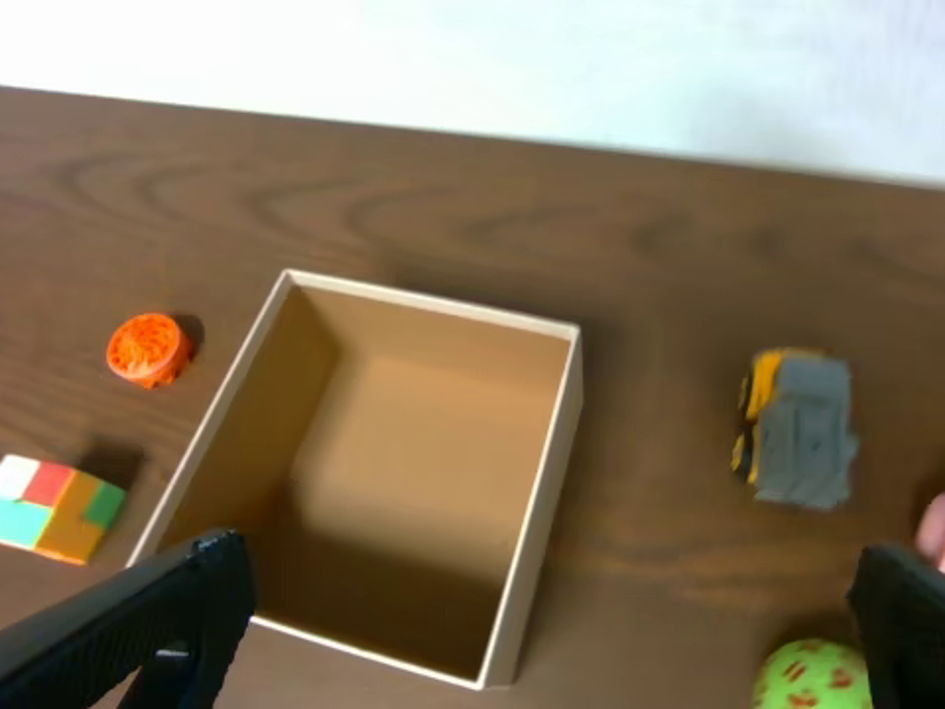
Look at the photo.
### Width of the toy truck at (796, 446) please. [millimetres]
around 70 millimetres

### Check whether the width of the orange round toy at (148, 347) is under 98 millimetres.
yes

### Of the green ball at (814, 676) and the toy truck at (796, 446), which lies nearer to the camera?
the green ball

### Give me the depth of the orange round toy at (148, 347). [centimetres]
around 45.9 centimetres

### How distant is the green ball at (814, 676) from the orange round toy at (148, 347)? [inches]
around 18.6 inches

